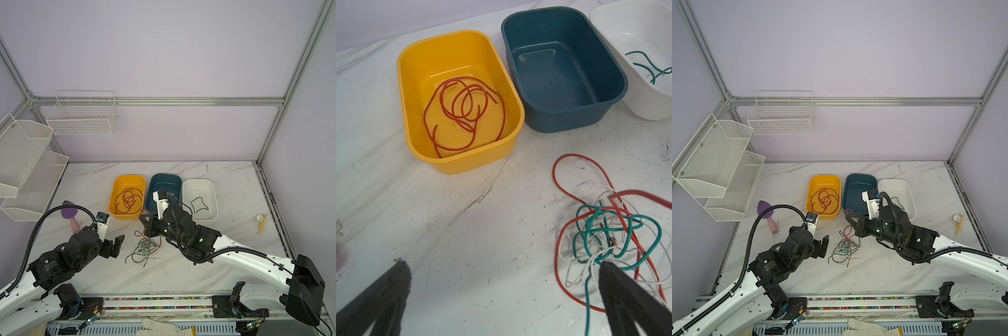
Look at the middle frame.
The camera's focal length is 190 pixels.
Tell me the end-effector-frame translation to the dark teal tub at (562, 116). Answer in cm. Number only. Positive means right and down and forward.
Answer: 8.3, -2.5, 20.8
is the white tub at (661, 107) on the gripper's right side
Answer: yes
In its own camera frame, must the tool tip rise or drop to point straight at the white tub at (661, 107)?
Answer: up
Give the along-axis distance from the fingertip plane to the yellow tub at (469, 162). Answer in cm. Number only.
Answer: 17.6
